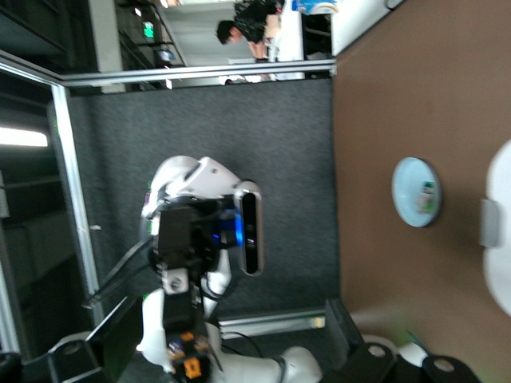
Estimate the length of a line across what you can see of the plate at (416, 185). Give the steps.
True size ≈ 18.2 cm
Edge pixels: (416, 158), (416, 227)
Size in pixels = 227 − 158 = 69 px
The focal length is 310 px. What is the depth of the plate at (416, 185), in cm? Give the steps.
Distance from the camera = focal length × true size ÷ size in pixels = 310 × 18.2 ÷ 69 = 81.8 cm
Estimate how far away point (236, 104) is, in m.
1.410
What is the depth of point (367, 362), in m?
0.098
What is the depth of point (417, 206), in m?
0.801
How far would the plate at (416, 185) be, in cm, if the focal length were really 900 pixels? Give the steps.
Distance from the camera = focal length × true size ÷ size in pixels = 900 × 18.2 ÷ 69 = 237.4 cm
